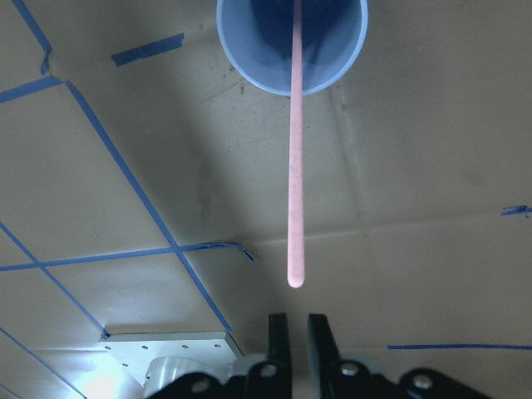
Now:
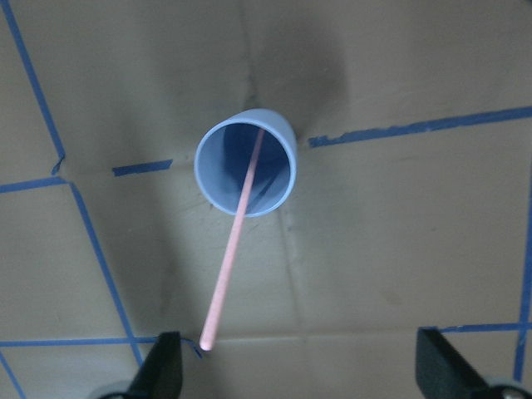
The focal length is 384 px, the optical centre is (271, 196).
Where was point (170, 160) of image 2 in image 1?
[181, 35]
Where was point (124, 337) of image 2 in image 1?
[167, 247]
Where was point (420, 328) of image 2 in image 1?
[506, 209]
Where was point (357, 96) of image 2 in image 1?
out of view
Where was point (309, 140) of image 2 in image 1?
out of view
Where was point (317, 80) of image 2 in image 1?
out of view
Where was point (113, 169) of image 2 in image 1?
[113, 57]
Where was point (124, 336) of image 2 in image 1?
[167, 246]
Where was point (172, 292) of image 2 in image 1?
[210, 196]
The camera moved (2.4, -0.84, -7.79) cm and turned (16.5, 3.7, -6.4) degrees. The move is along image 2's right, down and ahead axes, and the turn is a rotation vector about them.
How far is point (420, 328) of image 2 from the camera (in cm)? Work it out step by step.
Same point in image 1: (506, 209)
Lens distortion: small
Without the rotation = (506, 209) rotated by (-16.5, -3.7, 6.4) degrees = (477, 347)
Shift in x = 477 - 420 = 57 px
Pixels from centre = 477 - 271 = 206 px
Depth = (focal length * move right - pixels from centre * move ahead) / shift = (384 * 2.4 - 206 * (-7.79)) / 57 = (921.6 - (-1604.74)) / 57 = 2526.34 / 57 = 44.3 cm
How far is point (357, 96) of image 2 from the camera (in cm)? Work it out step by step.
Same point in image 1: out of view, so can't triangulate
Estimated depth: about 35.9 cm
